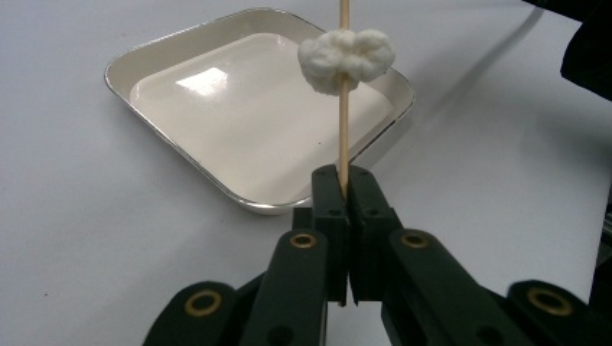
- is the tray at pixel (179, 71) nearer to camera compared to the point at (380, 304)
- no
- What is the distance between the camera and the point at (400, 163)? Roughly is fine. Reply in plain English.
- The point at (400, 163) lies at roughly 8 inches from the camera.
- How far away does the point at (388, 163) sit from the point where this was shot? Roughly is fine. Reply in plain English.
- The distance from the camera to the point at (388, 163) is 7 inches.
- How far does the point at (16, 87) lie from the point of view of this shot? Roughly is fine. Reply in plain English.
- The estimated depth of the point at (16, 87) from the camera is 7 inches.
